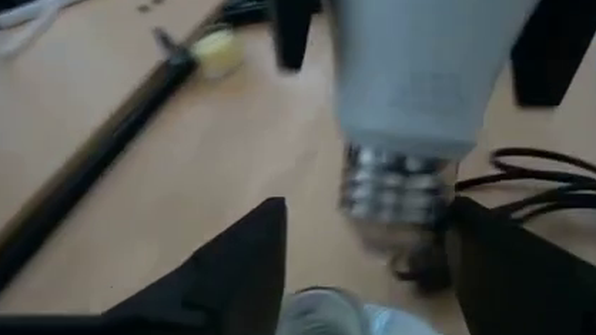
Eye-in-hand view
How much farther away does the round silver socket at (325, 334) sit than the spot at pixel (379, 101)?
roughly 3.6 inches
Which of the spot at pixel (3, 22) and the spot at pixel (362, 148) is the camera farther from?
the spot at pixel (3, 22)
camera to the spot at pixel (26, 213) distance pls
roughly 17.3 inches
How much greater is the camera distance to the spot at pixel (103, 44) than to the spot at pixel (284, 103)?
roughly 11.8 inches
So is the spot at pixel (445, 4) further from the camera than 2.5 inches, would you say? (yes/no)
yes
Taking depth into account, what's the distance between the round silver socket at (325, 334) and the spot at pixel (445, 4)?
roughly 5.7 inches
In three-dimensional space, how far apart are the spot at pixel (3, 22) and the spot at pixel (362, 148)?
roughly 47.6 inches
